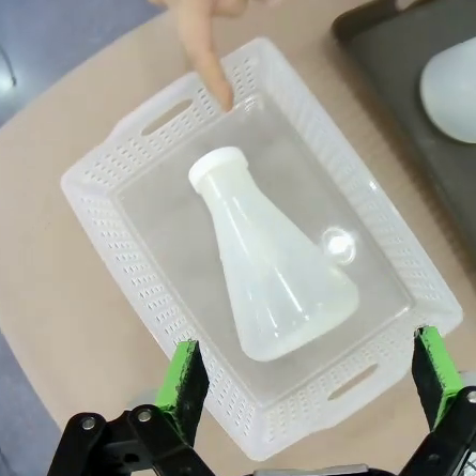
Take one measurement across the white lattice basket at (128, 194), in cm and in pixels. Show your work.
Real size ~ 20.7 cm
Opposite edges: (148, 330), (369, 172)
Size in the image = sqrt((369 - 148)**2 + (330 - 172)**2) = 272 px
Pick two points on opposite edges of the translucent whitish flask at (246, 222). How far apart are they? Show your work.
Real size ~ 16.6 cm
Opposite edges: (208, 153), (311, 339)
Size in the image = sqrt((311 - 208)**2 + (339 - 153)**2) = 213 px
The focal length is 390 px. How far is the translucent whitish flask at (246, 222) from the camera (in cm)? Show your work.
Depth = focal length * real size / size in the image = 390 * 16.6 / 213 = 30.4 cm
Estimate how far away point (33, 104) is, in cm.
35.4
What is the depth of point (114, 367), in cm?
34.9
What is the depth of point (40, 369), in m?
0.343
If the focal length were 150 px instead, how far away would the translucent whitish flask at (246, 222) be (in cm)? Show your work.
Depth = focal length * real size / size in the image = 150 * 16.6 / 213 = 11.7 cm
